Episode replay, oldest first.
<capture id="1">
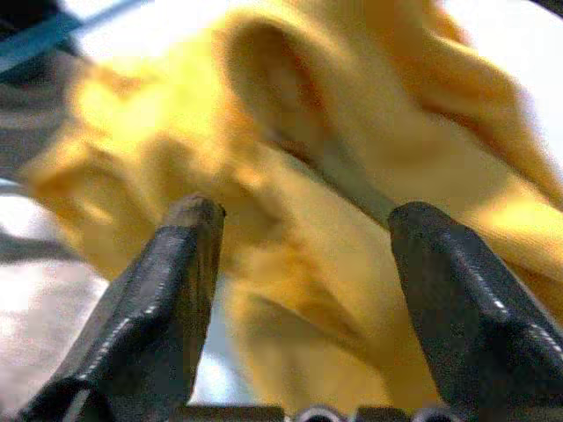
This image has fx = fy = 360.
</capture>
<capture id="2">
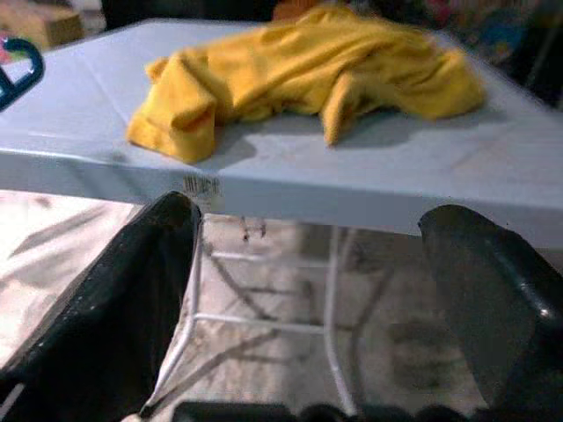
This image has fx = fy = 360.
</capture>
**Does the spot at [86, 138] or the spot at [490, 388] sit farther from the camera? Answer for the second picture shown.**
The spot at [86, 138]

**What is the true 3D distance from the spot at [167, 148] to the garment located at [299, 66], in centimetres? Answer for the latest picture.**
15 cm

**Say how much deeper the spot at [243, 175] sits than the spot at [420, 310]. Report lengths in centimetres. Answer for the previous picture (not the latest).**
4 cm

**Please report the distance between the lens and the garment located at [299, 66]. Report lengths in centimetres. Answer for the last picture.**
33 cm

